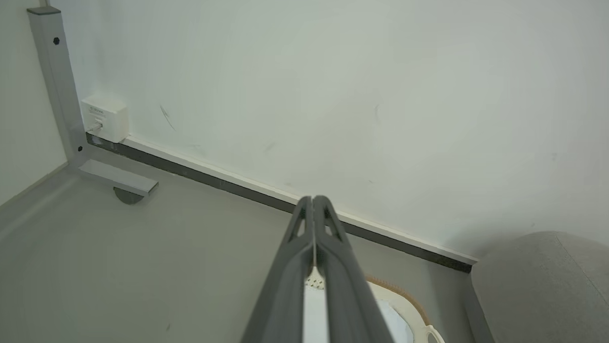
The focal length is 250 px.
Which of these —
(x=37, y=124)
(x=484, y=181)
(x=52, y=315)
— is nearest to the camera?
(x=52, y=315)

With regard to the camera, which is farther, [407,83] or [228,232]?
[228,232]

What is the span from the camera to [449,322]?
25.08 inches

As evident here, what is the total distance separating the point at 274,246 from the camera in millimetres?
650

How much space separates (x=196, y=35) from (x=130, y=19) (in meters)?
0.15

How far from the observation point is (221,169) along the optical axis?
703 mm

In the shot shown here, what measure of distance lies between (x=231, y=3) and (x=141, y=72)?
0.28 metres

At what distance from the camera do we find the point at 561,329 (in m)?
0.40

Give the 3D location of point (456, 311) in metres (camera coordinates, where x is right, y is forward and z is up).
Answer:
(0.433, 0.666, -0.400)

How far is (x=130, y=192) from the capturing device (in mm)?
588

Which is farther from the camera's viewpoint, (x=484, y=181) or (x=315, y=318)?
(x=484, y=181)

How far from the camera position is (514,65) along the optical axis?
1.531 ft

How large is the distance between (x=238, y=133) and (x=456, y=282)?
31.53 inches

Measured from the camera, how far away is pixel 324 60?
513 millimetres

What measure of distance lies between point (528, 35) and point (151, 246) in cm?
86.8

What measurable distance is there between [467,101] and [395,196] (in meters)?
0.28

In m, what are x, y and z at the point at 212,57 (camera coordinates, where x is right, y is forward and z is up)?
(-0.198, 0.538, 0.245)

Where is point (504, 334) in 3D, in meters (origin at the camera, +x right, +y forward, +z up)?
(0.433, 0.489, -0.350)

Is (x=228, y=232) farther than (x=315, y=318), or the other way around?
(x=228, y=232)

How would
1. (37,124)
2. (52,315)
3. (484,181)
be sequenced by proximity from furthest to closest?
1. (484,181)
2. (37,124)
3. (52,315)

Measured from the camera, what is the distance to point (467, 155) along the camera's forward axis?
58.2 cm

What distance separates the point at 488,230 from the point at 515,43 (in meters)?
0.51

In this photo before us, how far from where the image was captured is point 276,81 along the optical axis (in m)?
0.55
